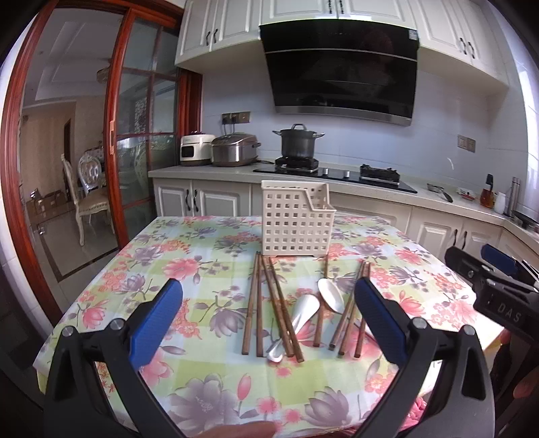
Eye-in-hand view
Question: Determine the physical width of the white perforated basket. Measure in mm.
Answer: 143

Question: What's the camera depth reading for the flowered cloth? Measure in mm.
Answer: 179

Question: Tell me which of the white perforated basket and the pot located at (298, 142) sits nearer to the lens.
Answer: white perforated basket

